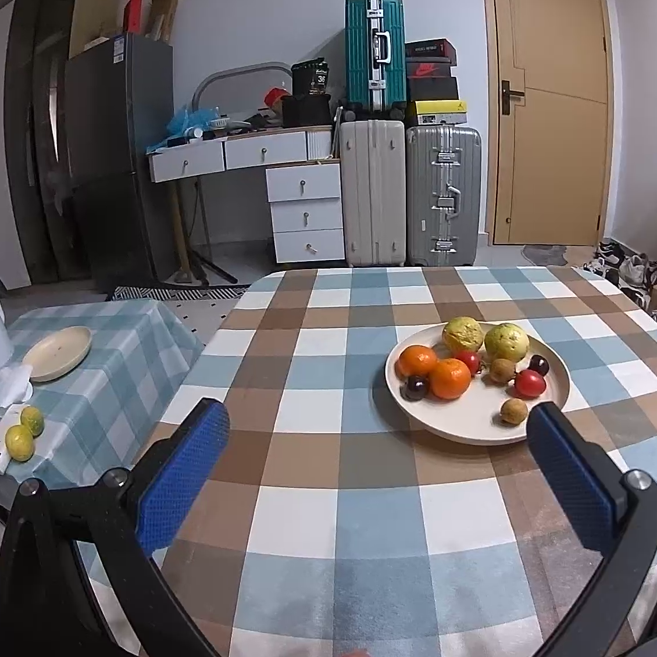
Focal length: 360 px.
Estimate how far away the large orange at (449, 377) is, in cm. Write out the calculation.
True size: about 4.3 cm
Edge pixels: (437, 397), (461, 361)
Size in pixels = sqrt((461 - 437)^2 + (397 - 361)^2) = 43 px
Distance = focal length * true size / size in pixels = 360 * 4.3 / 43 = 36.0 cm
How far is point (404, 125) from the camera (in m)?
1.512
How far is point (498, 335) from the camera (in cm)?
38.0
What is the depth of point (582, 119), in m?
1.898
